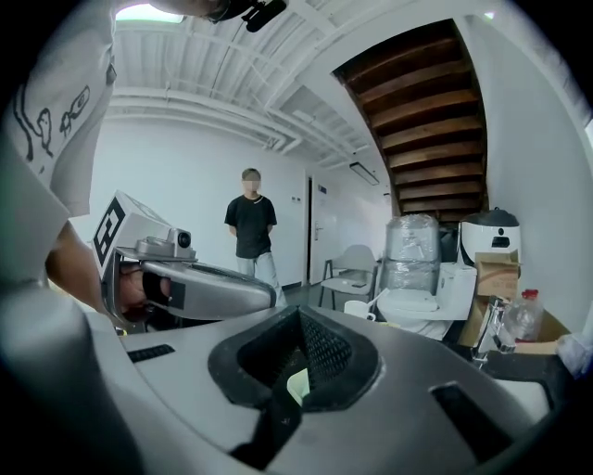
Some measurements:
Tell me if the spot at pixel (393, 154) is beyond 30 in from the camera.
Yes.
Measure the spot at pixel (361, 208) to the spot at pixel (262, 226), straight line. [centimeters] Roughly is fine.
317 cm.
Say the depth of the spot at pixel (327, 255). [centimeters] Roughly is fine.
282 cm.
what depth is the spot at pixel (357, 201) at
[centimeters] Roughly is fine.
344 cm.
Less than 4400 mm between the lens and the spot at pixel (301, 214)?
Yes.
